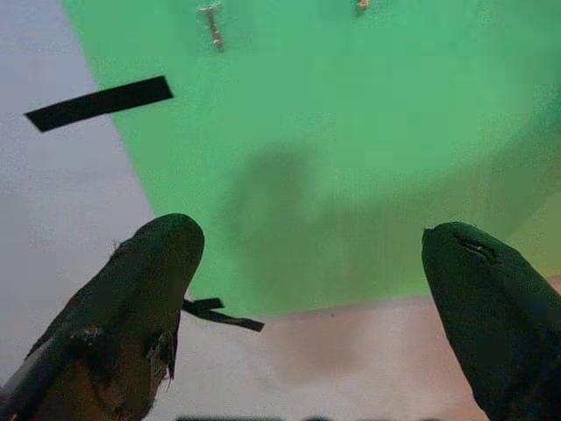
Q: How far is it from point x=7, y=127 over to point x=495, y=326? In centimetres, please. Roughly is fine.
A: 34 centimetres
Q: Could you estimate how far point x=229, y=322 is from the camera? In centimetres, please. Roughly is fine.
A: 40 centimetres
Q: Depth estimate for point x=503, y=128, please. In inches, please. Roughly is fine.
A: 10 inches
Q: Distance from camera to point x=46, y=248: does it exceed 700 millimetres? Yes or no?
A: No
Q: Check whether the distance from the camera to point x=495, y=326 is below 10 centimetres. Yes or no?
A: Yes
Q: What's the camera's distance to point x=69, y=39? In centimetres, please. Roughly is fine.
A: 24 centimetres
